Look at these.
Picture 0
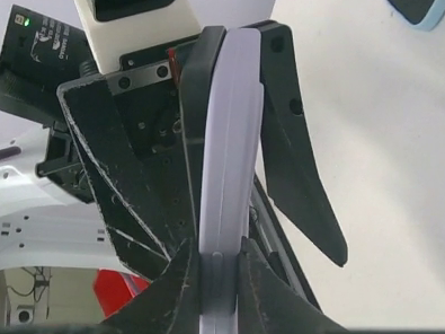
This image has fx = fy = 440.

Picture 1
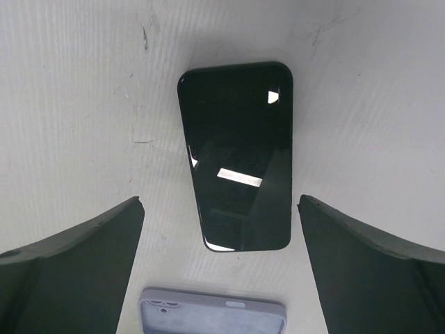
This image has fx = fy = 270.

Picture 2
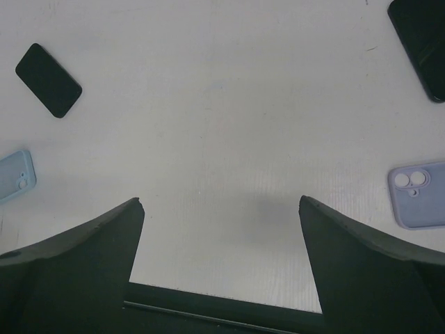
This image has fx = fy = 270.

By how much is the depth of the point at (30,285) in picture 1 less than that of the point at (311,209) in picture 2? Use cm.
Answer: 6.5 cm
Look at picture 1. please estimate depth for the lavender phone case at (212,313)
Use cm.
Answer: 28.2 cm
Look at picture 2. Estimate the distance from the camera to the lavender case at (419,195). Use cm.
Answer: 32.1 cm
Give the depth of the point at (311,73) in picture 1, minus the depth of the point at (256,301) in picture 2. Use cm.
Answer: -19.6 cm
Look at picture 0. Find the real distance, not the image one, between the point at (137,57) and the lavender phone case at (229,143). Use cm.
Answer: 11.8 cm
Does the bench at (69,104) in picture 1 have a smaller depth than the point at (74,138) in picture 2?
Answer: Yes
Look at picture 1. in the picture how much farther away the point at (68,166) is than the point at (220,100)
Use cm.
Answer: 3.7 cm
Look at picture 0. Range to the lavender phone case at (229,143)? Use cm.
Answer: 11.0 cm
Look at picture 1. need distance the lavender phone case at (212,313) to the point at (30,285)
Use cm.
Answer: 25.2 cm
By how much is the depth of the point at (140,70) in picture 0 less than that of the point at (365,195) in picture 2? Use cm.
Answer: 13.5 cm
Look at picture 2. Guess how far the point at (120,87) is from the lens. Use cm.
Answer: 44.8 cm
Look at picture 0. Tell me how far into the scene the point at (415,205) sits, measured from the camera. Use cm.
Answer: 33.8 cm
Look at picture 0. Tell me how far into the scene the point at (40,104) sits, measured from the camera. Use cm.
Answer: 27.5 cm
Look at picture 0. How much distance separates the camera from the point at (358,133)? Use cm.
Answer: 42.0 cm
